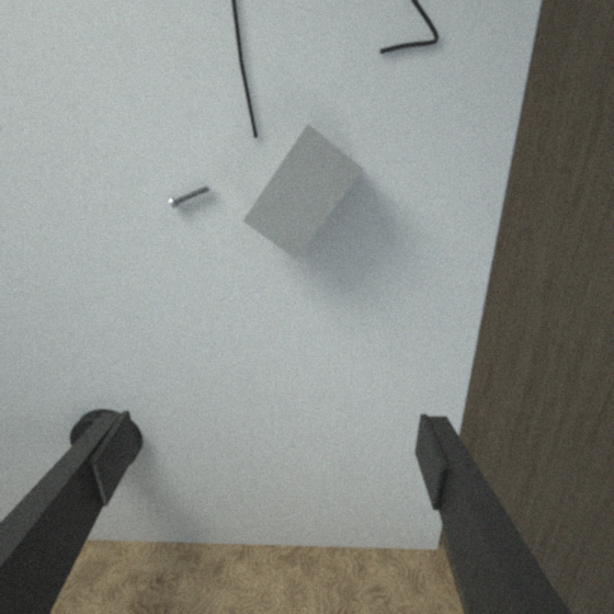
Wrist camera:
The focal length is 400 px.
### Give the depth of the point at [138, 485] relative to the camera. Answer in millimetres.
576

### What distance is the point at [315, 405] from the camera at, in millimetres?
510

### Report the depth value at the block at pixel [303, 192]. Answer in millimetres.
353

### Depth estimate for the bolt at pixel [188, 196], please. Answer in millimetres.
403

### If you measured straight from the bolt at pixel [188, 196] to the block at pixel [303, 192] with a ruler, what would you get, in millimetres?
128

